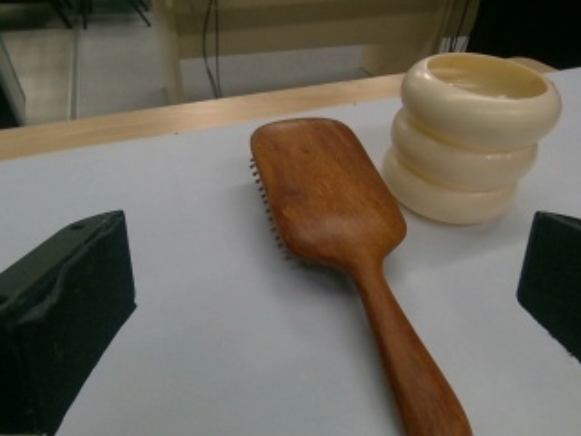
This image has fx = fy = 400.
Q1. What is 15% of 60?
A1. 15% of 60 is 9.

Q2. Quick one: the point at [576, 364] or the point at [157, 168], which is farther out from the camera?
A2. the point at [157, 168]

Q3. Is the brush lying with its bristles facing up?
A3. No, they face down.

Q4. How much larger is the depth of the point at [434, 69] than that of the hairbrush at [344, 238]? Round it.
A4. around 6cm

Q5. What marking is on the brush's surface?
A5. It has a visible wood grain in darker and lighter brown.

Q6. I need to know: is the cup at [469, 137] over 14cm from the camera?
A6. yes

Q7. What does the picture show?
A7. A wooden paddle hairbrush lies on a white tabletop beside a glossy cream ringed container, with dark gripper fingers at both sides.

